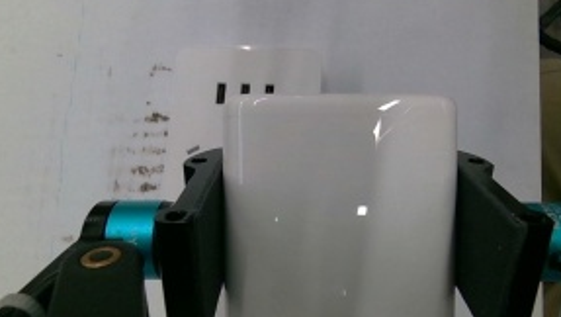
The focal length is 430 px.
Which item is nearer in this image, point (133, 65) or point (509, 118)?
point (509, 118)

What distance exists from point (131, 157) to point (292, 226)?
0.742 ft

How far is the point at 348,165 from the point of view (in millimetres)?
74

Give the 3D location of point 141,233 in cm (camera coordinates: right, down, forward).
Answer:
(-2.3, 1.2, 7.0)

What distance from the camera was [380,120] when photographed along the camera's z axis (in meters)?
0.075

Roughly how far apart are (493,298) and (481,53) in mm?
237

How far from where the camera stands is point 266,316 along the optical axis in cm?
7.3

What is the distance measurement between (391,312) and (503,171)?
0.689ft

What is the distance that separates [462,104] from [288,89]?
0.109 meters

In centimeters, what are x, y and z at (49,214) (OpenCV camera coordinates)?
(-14.9, 3.6, 27.7)

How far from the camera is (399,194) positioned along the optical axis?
2.90 inches

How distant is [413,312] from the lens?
73mm

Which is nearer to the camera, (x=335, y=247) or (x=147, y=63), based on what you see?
(x=335, y=247)

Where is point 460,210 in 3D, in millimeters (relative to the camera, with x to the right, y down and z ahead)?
(32, 9, 75)

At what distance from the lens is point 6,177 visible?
0.938ft

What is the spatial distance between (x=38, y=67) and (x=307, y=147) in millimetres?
288

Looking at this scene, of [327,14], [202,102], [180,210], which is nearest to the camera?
[180,210]

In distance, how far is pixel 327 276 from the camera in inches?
2.87

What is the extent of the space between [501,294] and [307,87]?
0.190 m

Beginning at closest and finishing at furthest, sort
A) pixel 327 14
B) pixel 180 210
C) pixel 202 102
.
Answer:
pixel 180 210 < pixel 202 102 < pixel 327 14

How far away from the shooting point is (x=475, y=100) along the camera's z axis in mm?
258

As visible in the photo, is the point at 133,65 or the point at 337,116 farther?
the point at 133,65

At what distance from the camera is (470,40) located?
0.874 feet
